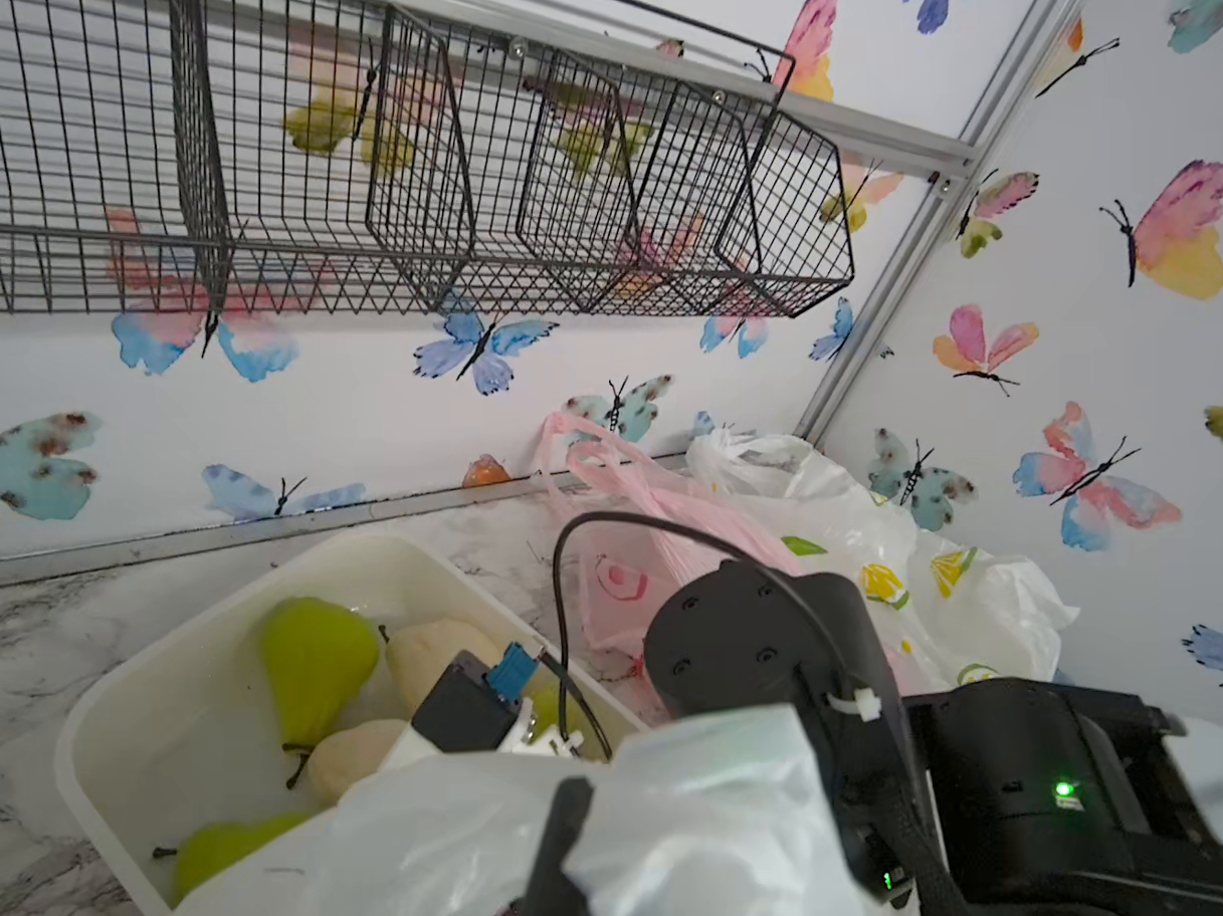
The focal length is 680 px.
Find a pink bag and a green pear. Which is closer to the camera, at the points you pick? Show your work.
Pink bag: at (620, 588), depth: about 60.9 cm
Green pear: at (319, 642), depth: about 43.5 cm
Compare the depths: 43.5 < 60.9
Closer to the camera: green pear
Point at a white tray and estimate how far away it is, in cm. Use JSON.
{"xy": [171, 758], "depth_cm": 41.8}
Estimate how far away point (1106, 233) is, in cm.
70.5
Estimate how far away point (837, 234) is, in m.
0.763
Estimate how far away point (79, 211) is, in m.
0.375
